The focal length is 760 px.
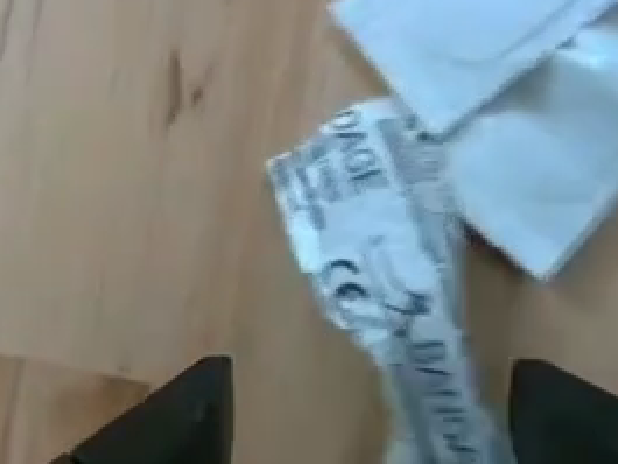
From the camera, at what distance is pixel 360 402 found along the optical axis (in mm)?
125

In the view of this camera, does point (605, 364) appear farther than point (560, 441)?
Yes

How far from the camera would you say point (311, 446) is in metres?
0.12

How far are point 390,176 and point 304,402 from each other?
0.131 feet

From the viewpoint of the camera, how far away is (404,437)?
11.7 centimetres

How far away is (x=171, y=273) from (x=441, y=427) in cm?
5.1

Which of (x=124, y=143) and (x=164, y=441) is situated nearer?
(x=164, y=441)

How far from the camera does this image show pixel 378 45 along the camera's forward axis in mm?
127

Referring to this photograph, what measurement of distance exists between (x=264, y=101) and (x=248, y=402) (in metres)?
0.05

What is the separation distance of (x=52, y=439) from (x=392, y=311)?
0.06m

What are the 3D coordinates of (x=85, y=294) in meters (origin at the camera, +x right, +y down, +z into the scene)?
(-0.038, 0.011, 0.128)

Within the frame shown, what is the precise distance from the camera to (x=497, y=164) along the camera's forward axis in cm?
12.4

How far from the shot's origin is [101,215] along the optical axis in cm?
13.0

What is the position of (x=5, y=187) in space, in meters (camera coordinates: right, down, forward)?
(-0.053, -0.008, 0.131)

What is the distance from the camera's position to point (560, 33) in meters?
0.13

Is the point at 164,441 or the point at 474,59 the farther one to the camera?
the point at 474,59

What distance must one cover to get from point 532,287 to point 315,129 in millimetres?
45

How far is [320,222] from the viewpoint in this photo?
12.0 cm

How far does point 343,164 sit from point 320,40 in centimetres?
2.5

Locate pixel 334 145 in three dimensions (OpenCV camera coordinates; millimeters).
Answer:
(4, -14, 124)

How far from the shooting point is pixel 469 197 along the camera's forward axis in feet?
0.41
